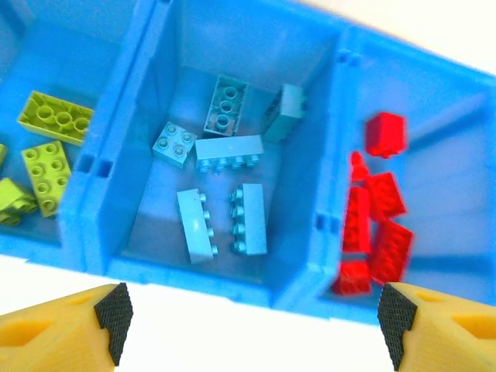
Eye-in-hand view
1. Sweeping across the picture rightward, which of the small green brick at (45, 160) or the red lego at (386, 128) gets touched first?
the small green brick
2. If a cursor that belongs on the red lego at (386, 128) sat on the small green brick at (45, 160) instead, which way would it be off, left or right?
left
